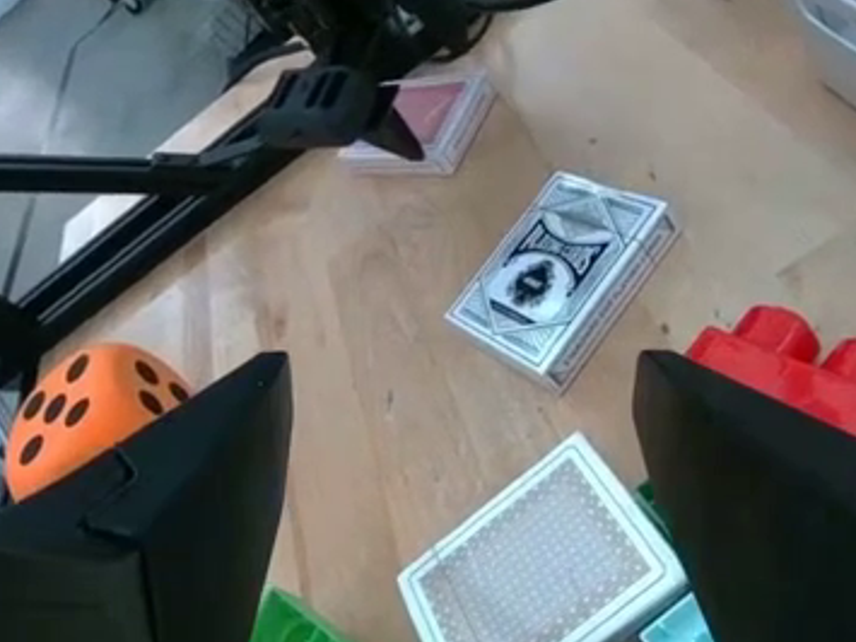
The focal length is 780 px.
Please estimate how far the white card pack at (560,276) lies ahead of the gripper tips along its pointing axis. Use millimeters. About 214 millimeters, forward only.
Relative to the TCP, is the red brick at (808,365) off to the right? Yes
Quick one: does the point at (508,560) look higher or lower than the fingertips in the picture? The point at (508,560) is lower in the picture.
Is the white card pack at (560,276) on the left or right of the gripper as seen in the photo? Right, as far as I can tell.
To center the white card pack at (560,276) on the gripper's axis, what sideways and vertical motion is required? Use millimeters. It's 64 millimeters to the right and 74 millimeters down.
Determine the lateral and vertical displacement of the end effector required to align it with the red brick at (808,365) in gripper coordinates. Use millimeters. The alignment correction needed for the red brick at (808,365) in the gripper's own frame is 121 millimeters to the right and 63 millimeters down.
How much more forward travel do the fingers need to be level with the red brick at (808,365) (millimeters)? Still 117 millimeters.
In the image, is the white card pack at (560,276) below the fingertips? No.
